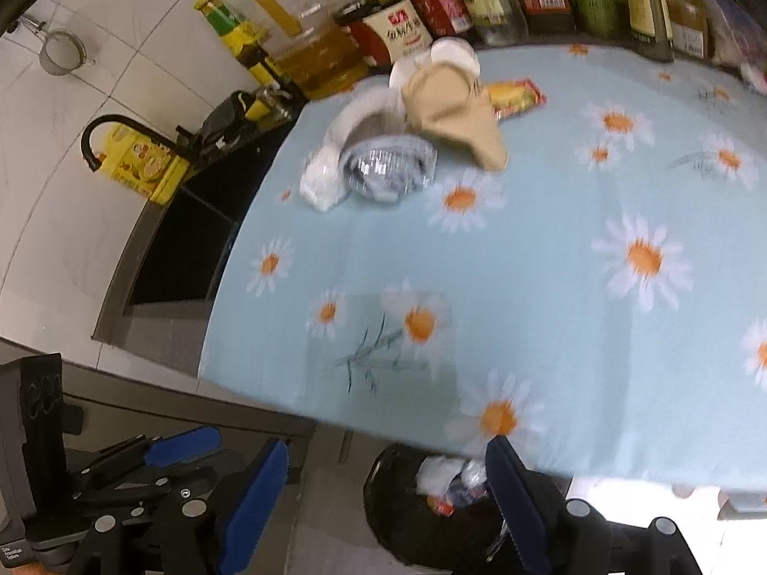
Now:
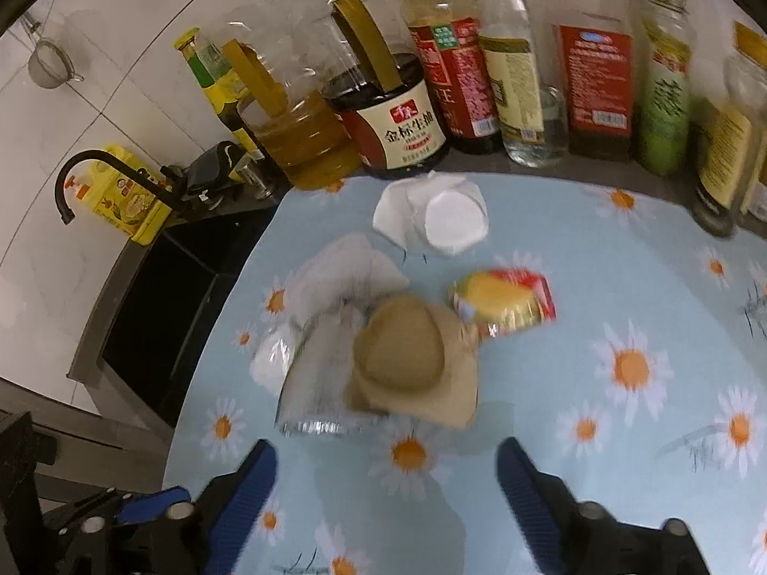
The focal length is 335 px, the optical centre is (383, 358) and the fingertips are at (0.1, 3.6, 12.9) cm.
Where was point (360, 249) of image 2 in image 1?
[385, 92]
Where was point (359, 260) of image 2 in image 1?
[386, 97]
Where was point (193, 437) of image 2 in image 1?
[237, 290]
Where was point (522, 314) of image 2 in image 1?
[522, 97]
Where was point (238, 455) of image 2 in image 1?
[288, 276]
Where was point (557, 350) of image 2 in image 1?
[557, 119]
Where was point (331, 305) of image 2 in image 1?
[370, 120]
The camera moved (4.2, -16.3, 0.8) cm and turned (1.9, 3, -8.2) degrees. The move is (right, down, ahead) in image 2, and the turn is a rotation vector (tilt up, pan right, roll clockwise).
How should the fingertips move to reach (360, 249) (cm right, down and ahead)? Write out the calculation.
In image 1: (385, 92)
Lens distortion: too large to triangulate
Depth by eye: about 24.1 cm
Right of the camera: about -1.8 cm
Down from the camera: about -8.1 cm
Offset = (right, down, depth) - fingertips = (-1.8, -8.1, 24.1) - (0.1, 3.6, 12.9) = (-1.9, -11.7, 11.2) cm
Between the fingers? no
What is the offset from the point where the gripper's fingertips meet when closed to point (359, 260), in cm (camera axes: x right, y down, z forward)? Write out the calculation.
In image 1: (386, 97)
Lens distortion: too large to triangulate
Depth by eye: about 23.7 cm
Right of the camera: about -1.8 cm
Down from the camera: about -7.2 cm
Offset = (right, down, depth) - fingertips = (-1.8, -7.2, 23.7) - (0.1, 3.6, 12.9) = (-1.9, -10.8, 10.8) cm
Between the fingers? no
